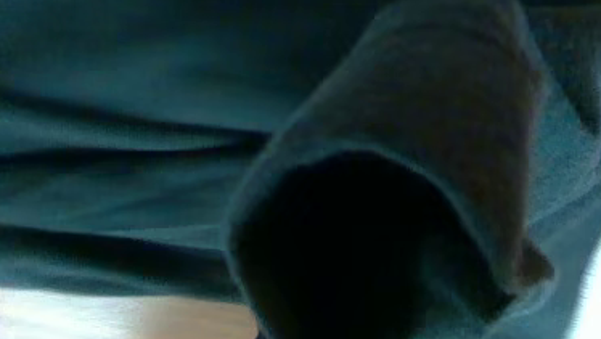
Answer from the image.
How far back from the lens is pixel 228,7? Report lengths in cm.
17.3
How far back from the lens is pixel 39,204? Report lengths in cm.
23.1
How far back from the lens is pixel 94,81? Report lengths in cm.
19.6
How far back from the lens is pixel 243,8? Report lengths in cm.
17.2
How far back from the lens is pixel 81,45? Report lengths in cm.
19.0
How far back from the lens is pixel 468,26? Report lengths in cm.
13.3
